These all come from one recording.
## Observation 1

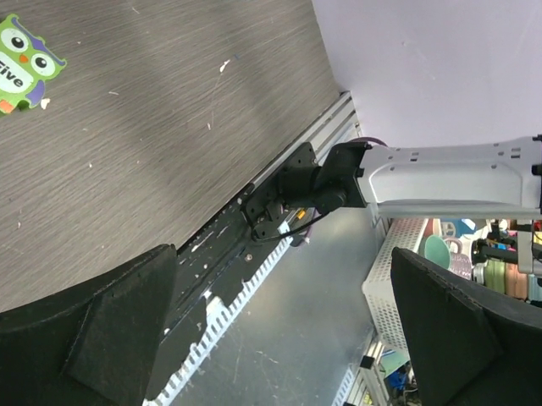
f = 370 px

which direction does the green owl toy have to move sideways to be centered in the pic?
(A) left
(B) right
(B) right

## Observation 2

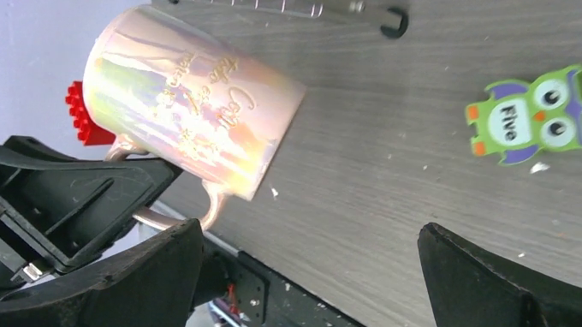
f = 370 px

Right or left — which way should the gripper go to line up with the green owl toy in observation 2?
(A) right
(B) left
(A) right

